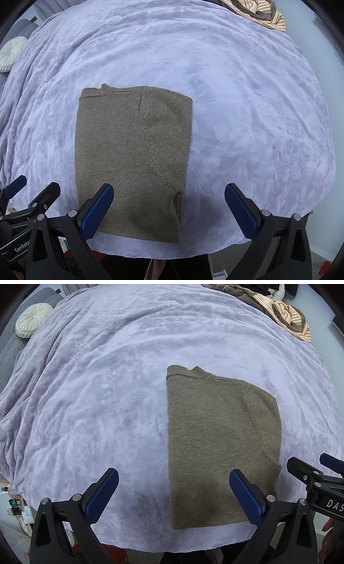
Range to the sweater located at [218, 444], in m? 0.205
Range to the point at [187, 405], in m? 0.223
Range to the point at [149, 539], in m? 0.199
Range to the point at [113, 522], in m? 0.208
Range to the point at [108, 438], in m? 0.252
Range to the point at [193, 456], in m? 0.200
